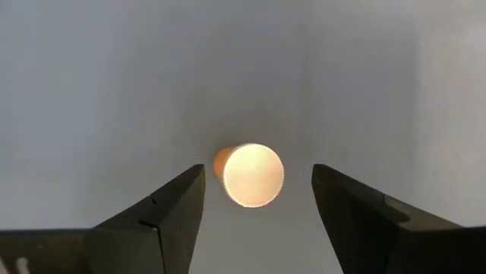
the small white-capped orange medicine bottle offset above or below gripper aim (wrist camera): up 0.5 centimetres
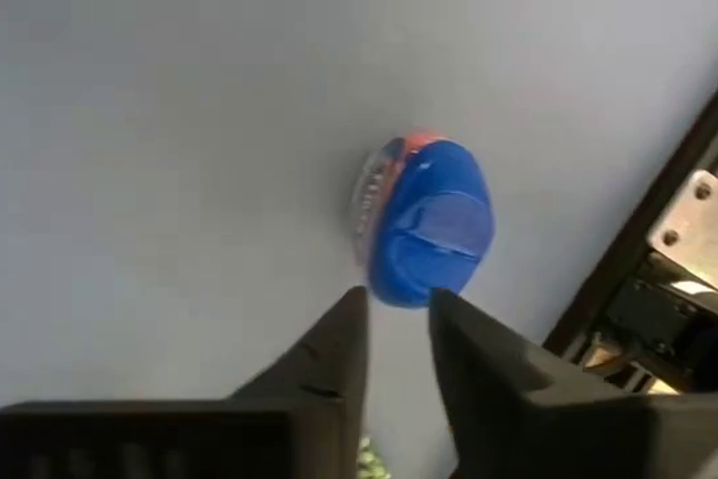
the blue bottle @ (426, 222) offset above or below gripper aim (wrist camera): up 0.9 centimetres
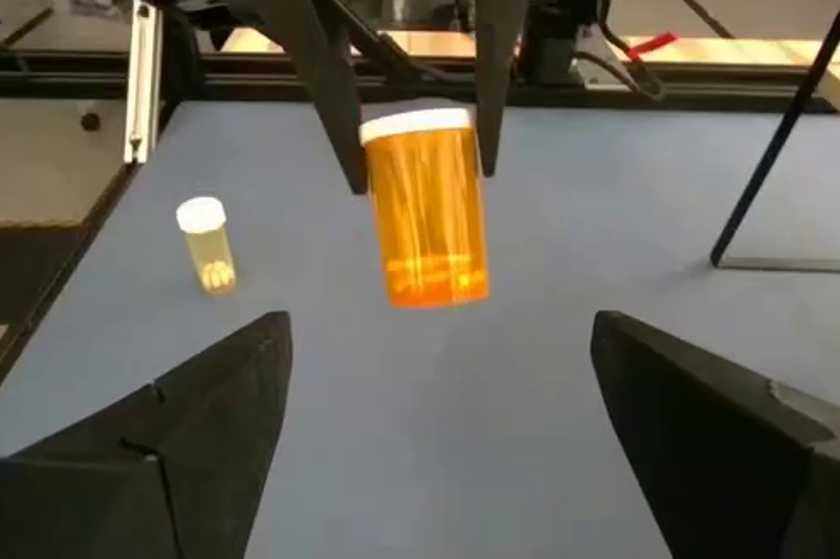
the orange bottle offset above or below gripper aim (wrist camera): up 0.2 centimetres
